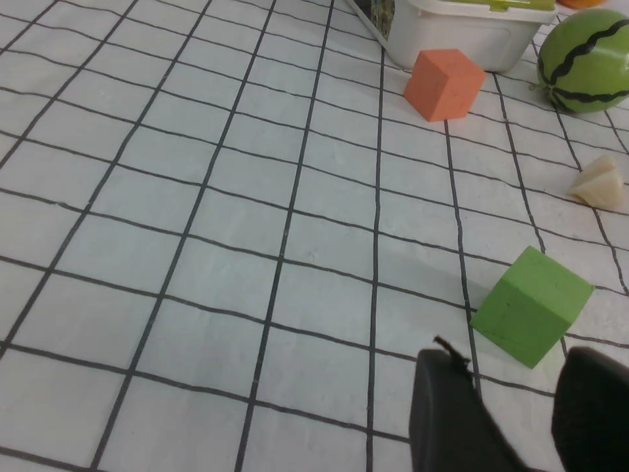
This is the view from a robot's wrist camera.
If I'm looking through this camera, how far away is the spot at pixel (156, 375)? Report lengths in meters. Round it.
roughly 0.22 meters
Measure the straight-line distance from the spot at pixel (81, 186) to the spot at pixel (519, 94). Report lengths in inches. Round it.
roughly 15 inches
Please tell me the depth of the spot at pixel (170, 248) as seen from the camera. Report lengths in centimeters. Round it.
roughly 28 centimeters
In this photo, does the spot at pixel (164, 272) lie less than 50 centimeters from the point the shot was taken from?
yes
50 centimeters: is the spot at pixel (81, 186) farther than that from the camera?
no
